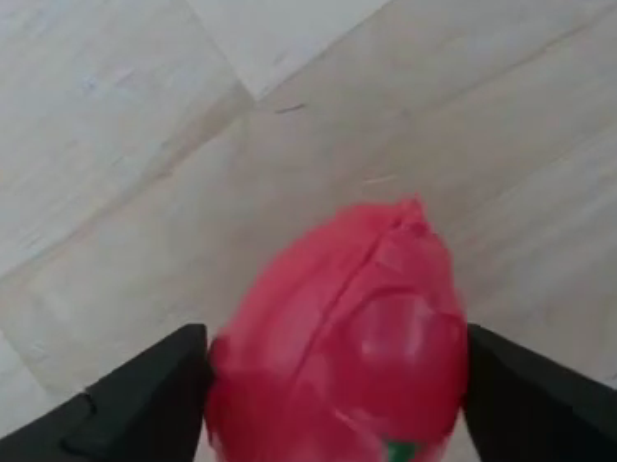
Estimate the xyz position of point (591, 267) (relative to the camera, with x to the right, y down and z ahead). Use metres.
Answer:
(0.061, 0.008, 0.116)

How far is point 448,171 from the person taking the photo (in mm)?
116

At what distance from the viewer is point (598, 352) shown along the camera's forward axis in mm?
119

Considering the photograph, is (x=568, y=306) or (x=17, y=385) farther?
(x=17, y=385)

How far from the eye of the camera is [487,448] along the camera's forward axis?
0.300 feet

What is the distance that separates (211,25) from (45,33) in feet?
0.129

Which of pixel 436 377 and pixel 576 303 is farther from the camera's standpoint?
pixel 576 303

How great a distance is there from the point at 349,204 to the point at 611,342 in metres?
0.065

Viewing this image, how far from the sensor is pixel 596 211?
11.4cm

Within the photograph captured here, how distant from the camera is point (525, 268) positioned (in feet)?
0.386

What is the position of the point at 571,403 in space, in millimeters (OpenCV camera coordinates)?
(35, 23, 71)

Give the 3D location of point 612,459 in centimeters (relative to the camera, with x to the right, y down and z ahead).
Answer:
(3.6, 2.7, 6.2)

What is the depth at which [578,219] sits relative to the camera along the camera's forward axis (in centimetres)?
11.5

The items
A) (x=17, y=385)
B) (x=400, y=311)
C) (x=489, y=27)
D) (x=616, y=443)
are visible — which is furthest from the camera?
(x=17, y=385)

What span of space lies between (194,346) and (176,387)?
0.012 metres

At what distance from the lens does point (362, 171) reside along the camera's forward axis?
118mm

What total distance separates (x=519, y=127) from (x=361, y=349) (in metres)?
0.060

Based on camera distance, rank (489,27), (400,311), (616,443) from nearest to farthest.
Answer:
(616,443)
(400,311)
(489,27)

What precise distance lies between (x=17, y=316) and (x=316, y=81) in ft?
0.318

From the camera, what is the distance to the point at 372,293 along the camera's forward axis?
0.086 metres

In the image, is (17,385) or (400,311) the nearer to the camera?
(400,311)

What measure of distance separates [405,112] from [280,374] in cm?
6.2

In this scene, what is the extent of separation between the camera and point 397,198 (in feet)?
0.388
